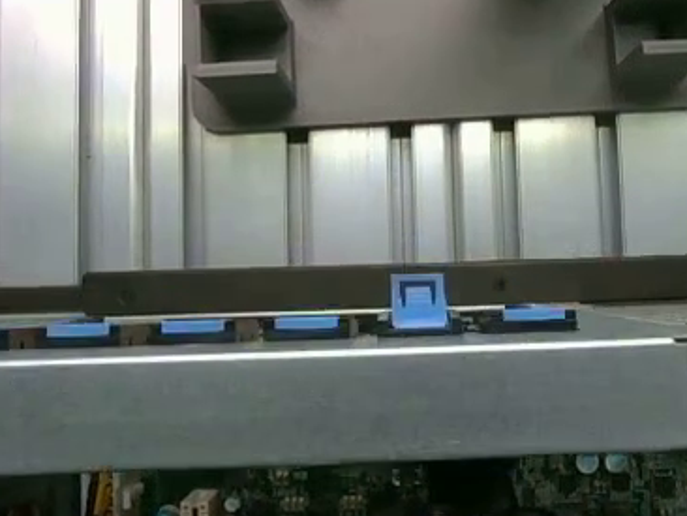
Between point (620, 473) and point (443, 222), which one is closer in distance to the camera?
point (620, 473)

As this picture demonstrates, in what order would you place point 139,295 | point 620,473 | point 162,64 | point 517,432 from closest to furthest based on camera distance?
point 517,432
point 620,473
point 139,295
point 162,64

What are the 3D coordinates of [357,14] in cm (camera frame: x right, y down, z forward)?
(0.6, -9.4, 28.3)

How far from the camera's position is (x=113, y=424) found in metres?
0.12

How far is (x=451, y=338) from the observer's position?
0.398 ft

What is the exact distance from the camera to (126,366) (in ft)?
0.38

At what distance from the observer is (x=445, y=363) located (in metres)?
0.11

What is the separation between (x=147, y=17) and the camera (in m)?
0.30

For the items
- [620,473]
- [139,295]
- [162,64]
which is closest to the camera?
[620,473]

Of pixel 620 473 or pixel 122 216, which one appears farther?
pixel 122 216

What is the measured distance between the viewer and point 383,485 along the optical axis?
261mm

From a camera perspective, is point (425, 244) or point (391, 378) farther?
point (425, 244)

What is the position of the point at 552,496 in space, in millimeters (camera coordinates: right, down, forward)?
(73, 83, 254)

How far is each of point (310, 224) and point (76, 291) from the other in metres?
0.09

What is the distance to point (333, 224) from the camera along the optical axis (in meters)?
0.29

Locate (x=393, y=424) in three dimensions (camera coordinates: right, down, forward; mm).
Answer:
(8, 25, 111)

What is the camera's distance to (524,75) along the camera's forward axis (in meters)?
0.28

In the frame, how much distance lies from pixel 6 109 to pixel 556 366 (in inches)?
10.32

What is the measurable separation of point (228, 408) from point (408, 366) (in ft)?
0.09

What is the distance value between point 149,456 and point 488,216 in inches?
7.51

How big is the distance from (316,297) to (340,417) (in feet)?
0.51

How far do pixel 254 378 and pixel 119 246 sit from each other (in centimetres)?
19.5

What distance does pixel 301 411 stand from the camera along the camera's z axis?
0.370ft
